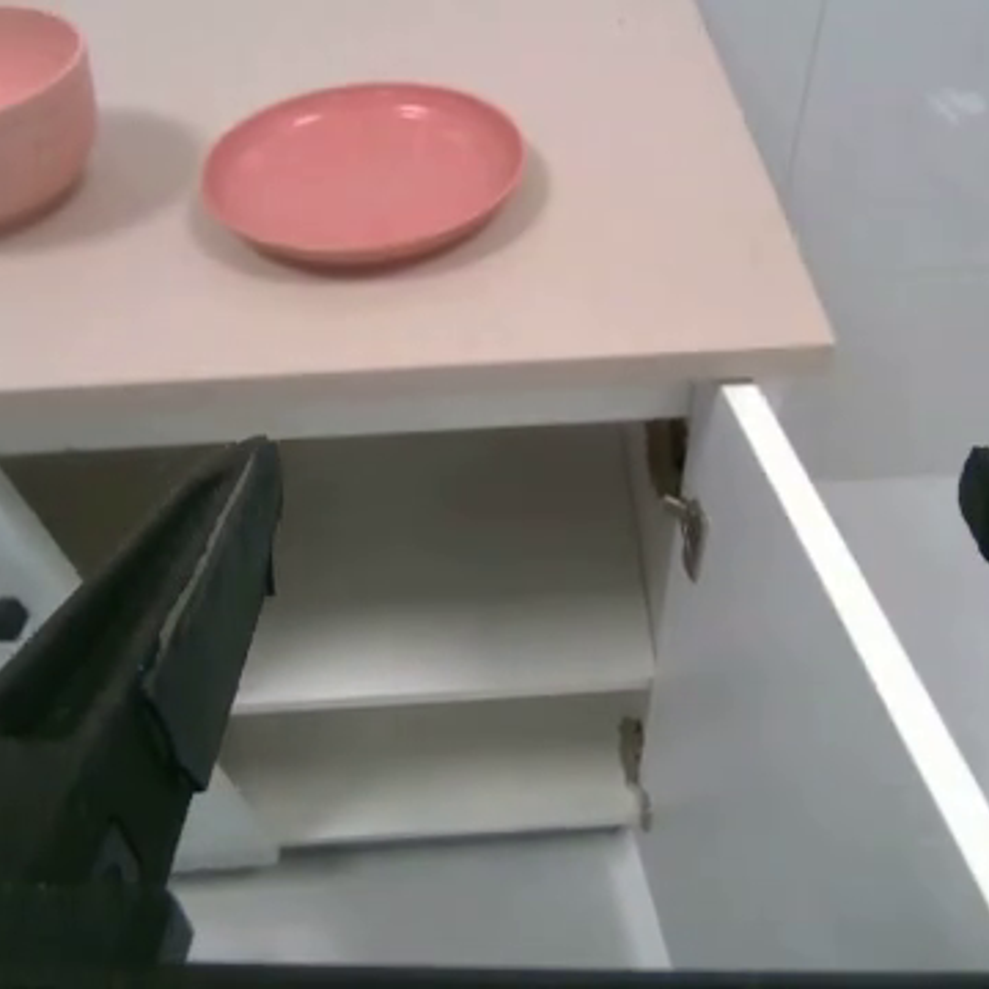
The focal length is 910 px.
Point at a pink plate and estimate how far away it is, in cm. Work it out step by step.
Location: (366, 168)
Edge pixels: (204, 174), (520, 174)
Apparent size = 520 - 204 = 316 px
Actual size: about 16.7 cm
Depth = focal length * actual size / apparent size = 910 * 16.7 / 316 = 48.1 cm
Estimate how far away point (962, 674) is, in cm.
111.7
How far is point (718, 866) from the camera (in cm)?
60.7
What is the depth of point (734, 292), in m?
0.441
